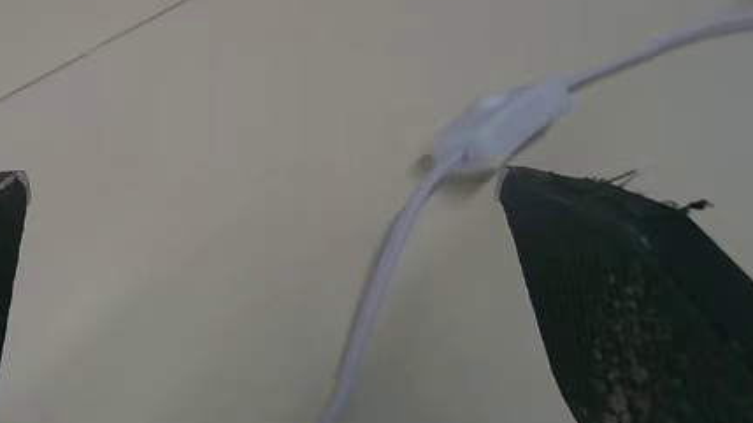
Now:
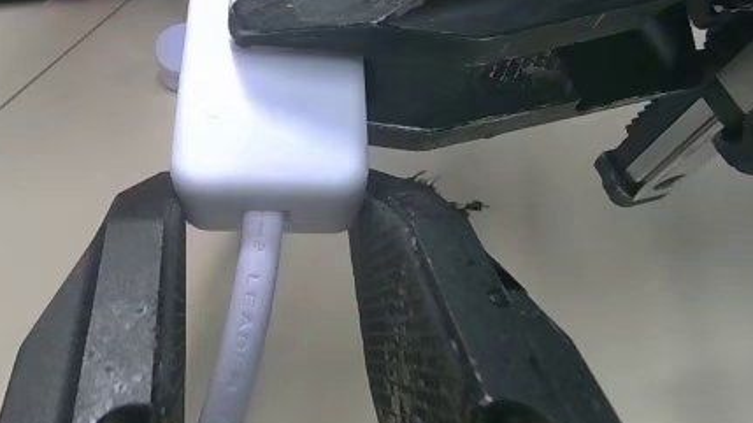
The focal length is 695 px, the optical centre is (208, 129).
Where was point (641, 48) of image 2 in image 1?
out of view
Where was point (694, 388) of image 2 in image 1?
out of view
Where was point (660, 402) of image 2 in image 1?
out of view
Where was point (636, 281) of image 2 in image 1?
out of view
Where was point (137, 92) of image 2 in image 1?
out of view
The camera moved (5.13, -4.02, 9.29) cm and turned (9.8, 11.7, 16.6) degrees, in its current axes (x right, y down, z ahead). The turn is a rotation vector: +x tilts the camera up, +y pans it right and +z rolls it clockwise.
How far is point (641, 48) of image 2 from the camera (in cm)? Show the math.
In image 1: out of view, so can't triangulate
Depth by eye ≈ 11.3 cm
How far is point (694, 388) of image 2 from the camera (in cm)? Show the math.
In image 1: out of view, so can't triangulate
Depth by eye ≈ 15.8 cm
